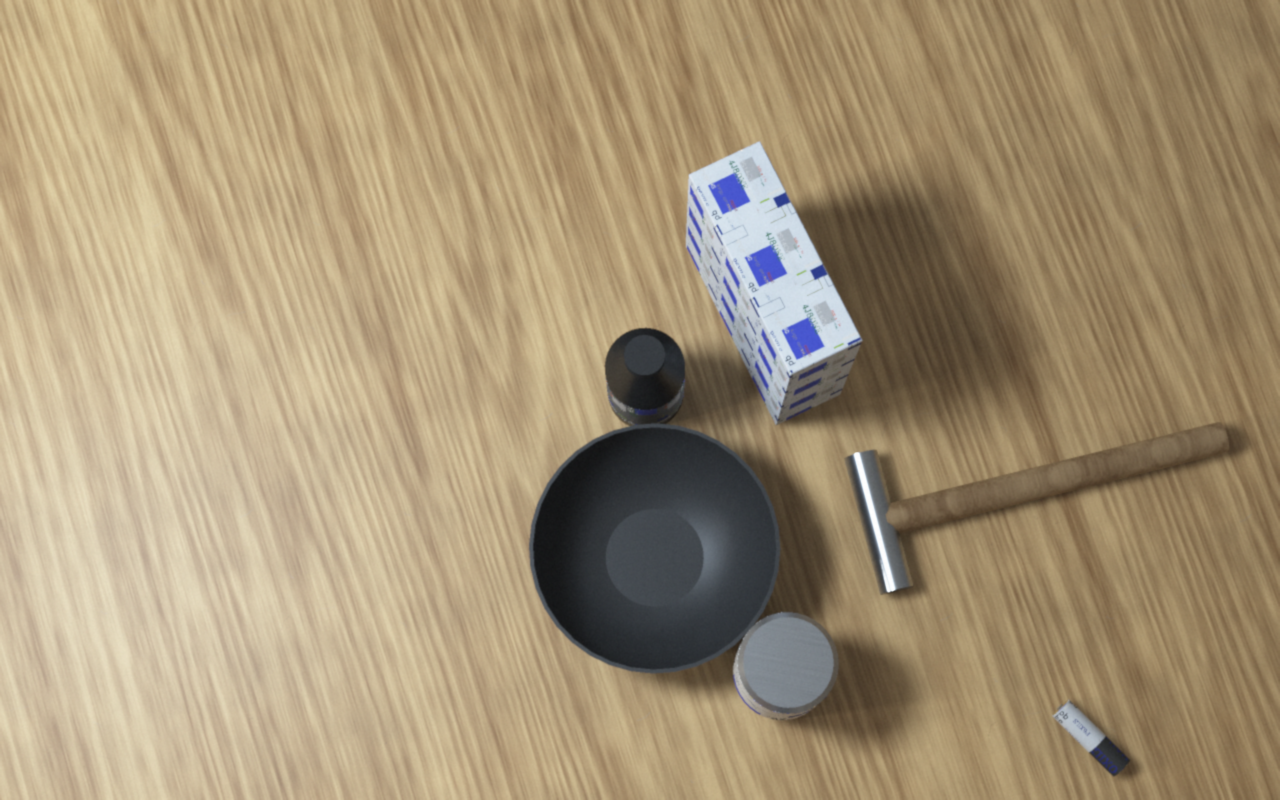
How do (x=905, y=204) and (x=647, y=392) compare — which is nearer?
(x=647, y=392)

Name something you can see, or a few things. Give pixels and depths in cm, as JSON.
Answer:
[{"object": "battery", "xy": [1091, 738], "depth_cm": 180.2}, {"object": "bowl", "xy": [654, 548], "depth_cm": 184.5}]

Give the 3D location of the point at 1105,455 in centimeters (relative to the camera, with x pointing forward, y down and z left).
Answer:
(183.6, 4.3, -36.2)

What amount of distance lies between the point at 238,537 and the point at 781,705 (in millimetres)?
455

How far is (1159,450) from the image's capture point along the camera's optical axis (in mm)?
1834

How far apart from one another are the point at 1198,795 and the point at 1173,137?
0.53 metres

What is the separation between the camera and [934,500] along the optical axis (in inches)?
72.02

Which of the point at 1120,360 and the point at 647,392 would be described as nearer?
the point at 647,392

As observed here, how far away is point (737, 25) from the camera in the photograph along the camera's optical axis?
1926 millimetres

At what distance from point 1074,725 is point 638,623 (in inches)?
13.51

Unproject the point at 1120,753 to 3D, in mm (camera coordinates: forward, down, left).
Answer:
(1802, 270, -367)

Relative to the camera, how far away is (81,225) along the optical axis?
1900mm

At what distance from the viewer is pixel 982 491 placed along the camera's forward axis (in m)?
1.83

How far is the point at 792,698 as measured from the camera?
5.635 feet

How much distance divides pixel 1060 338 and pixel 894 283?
13.9cm

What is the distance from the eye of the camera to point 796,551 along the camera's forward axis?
1.85 m

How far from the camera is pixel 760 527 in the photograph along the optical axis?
1.81 metres
